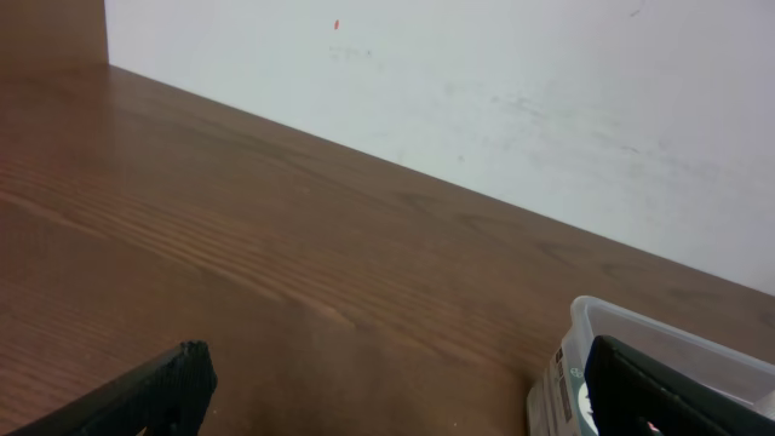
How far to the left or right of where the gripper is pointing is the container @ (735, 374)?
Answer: right by 249 millimeters
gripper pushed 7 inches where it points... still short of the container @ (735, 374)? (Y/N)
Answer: N
